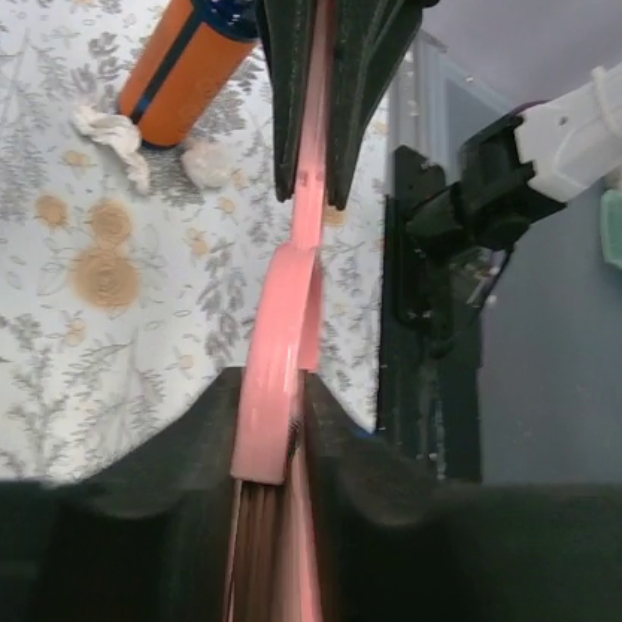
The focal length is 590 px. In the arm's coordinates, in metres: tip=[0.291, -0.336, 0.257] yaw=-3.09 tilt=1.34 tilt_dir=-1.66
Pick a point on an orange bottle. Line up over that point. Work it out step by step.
Orange bottle: at (176, 61)
Spot straight below the gripper: (53, 487)
Error right in the picture ≈ 0.012 m
Error up in the picture ≈ 0.244 m
Picture right, in the arm's axes = (cos(yaw), sin(yaw)) = (cos(-3.09), sin(-3.09)) = (-0.999, -0.052)
Picture up, in the arm's axes = (-sin(yaw), cos(yaw)) = (0.052, -0.999)
Move = error right · picture right + error up · picture up = 0.012 · (-0.999, -0.052) + 0.244 · (0.052, -0.999) = (0.001, -0.244) m
Goal = tip + move = (0.291, -0.336) + (0.001, -0.244) = (0.292, -0.580) m
Distance to move = √(0.001² + (-0.244)²) = 0.244 m
Lined up before moving (within 0.02 m)? 0.244 ≥ 0.02, so no
